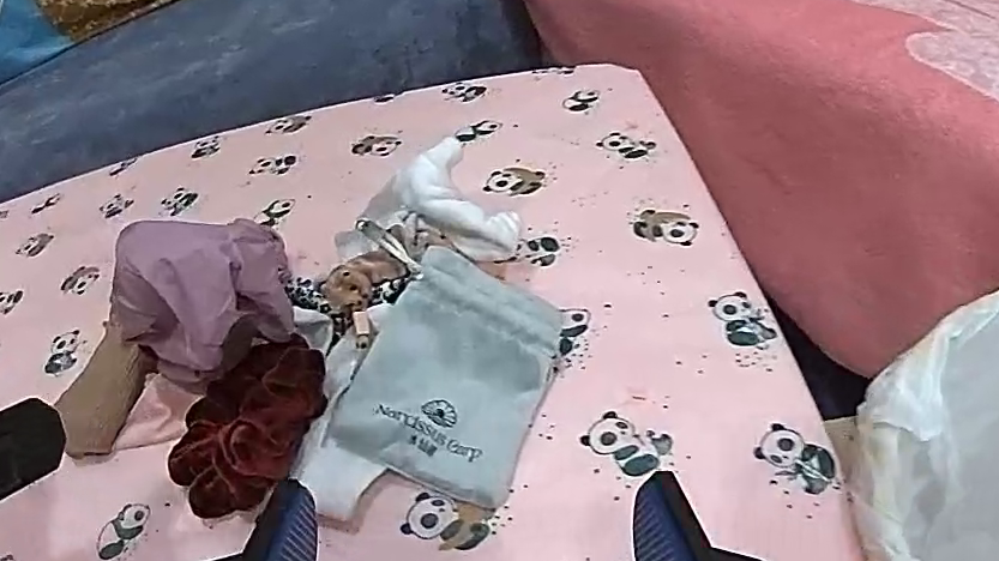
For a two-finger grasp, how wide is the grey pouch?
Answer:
I'd say 7.6 centimetres.
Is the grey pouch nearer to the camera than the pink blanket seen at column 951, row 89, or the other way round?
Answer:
The grey pouch, by the look of it.
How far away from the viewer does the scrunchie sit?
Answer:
I'd estimate 28.5 centimetres.
